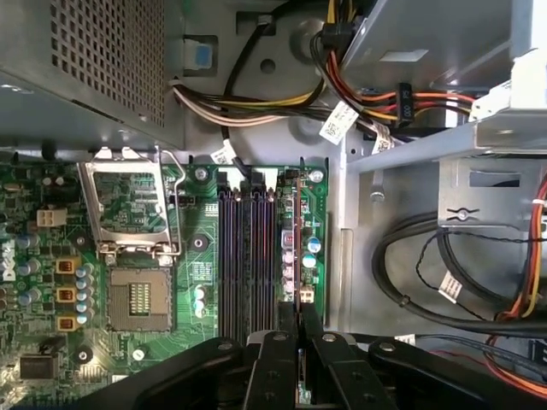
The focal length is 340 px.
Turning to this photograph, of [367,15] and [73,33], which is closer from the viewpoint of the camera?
[73,33]

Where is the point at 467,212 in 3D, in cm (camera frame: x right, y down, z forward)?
(9.9, 0.2, 17.2)

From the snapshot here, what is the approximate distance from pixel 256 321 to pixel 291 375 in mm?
127

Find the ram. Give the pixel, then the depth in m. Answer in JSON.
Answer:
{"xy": [298, 248], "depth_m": 0.208}

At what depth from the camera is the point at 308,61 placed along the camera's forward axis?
0.218 meters

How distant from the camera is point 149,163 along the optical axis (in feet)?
0.612

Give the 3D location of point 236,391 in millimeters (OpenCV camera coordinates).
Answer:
(-12, 57, 104)

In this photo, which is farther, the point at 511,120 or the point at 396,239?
the point at 396,239

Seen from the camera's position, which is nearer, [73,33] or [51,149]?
[73,33]

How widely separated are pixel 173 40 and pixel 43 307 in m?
0.186

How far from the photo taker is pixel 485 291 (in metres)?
0.192

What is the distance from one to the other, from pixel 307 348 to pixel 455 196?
0.110 m

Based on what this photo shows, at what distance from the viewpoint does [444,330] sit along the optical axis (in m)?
0.230

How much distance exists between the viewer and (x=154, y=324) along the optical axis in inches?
8.45

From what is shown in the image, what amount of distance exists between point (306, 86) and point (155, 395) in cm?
19.2

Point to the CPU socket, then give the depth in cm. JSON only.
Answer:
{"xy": [138, 295], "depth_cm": 21.5}

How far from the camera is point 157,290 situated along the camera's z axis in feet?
0.702

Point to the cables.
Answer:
[280,103]

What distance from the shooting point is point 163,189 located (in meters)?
0.191

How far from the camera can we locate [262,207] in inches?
8.12
